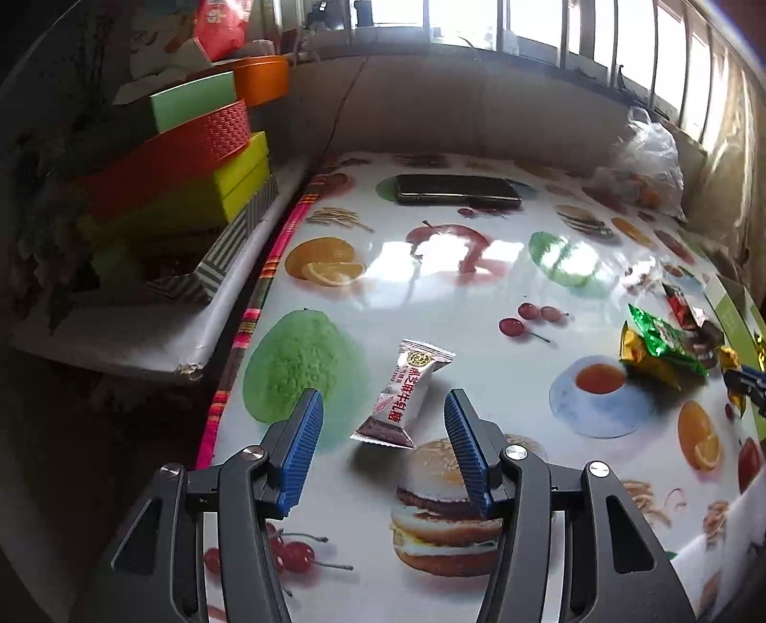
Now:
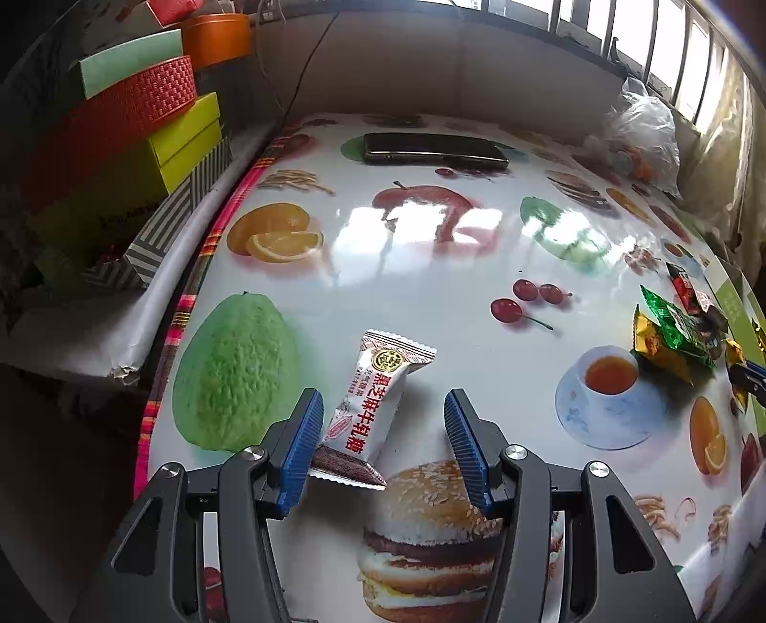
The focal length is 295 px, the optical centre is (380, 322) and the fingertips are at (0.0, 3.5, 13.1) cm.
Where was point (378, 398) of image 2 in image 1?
[412, 384]
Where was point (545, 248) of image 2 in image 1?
[548, 276]
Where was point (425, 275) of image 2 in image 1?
[448, 298]
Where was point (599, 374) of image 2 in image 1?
[589, 377]
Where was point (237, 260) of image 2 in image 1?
[295, 283]
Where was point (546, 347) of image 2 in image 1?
[543, 356]
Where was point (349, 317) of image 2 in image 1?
[388, 328]
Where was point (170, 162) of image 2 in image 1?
[230, 195]
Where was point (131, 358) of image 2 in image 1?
[198, 358]
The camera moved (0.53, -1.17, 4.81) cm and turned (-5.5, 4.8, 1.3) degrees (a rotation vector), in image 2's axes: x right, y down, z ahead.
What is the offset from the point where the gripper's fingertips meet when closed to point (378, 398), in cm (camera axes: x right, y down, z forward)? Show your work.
Match in image 1: (412, 384)
Lens distortion: small
With the camera's turn undone = (412, 384) rotated by (5.5, -4.8, -1.3) degrees = (388, 354)
Shift in y = 354 − 398 = -44 px
Pixels from centre = 354 − 322 = 32 px
Depth = (focal length × move down − pixels from centre × move ahead) ÷ shift = (295 × (-1.17) − 32 × 4.81) ÷ (-44) = (-345.15 − 153.92) ÷ (-44) = -499.07 ÷ (-44) = 11.3 cm
Right of the camera = (x − centre x) × depth ÷ focal length = (378 − 380) × 11.3 ÷ 295 = -0.1 cm
Down from the camera = (y − centre y) × depth ÷ focal length = (398 − 322) × 11.3 ÷ 295 = 2.9 cm
Offset = (right, down, depth) − fingertips = (-0.1, 2.9, 11.3) − (0.0, 3.5, 13.1) = (-0.1, -0.6, -1.8) cm
Between the fingers? yes
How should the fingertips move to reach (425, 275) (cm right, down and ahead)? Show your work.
Match in image 1: (448, 298)
Lens distortion: small
With the camera's turn undone = (448, 298) rotated by (5.5, -4.8, -1.3) degrees = (422, 269)
Shift in y = 269 − 275 = -6 px, too small to triangulate
Estimated depth ≈ 17.7 cm
Right of the camera = (x − centre x) × depth ÷ focal length = (425 − 380) × 17.7 ÷ 295 = 2.7 cm
Down from the camera = (y − centre y) × depth ÷ focal length = (275 − 322) × 17.7 ÷ 295 = -2.8 cm
Offset = (right, down, depth) − fingertips = (2.7, -2.8, 17.7) − (0.0, 3.5, 13.1) = (2.7, -6.3, 4.6) cm
Between the fingers? no
